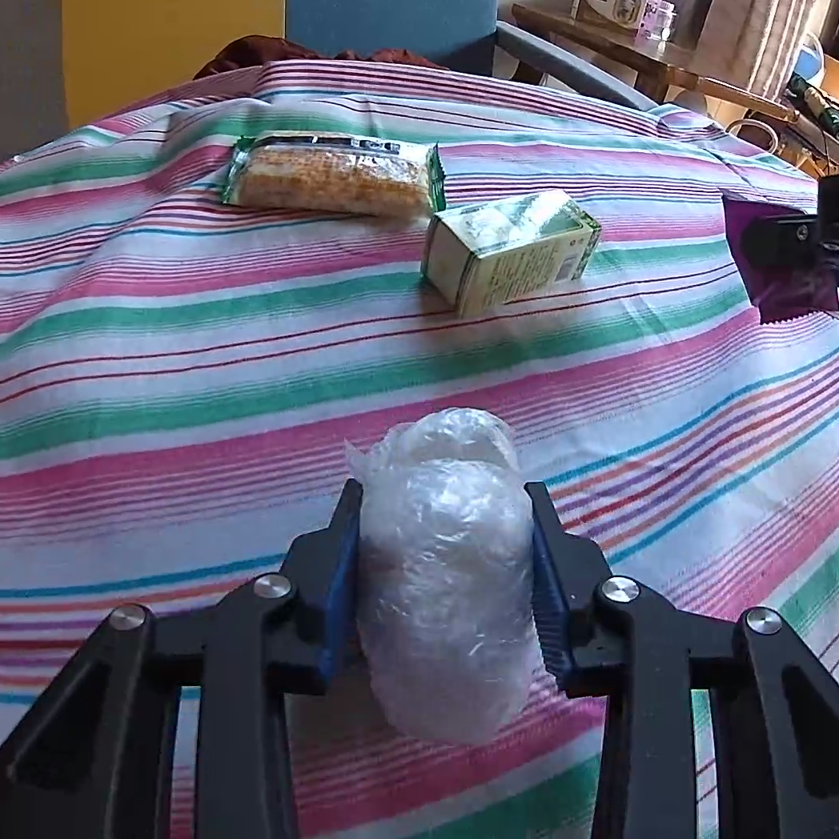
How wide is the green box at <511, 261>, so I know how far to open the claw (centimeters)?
around 4.0 cm
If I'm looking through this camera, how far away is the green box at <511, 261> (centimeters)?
around 17.7 cm
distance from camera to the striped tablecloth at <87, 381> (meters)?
around 0.136 m
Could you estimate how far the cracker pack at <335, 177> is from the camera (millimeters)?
around 211 mm
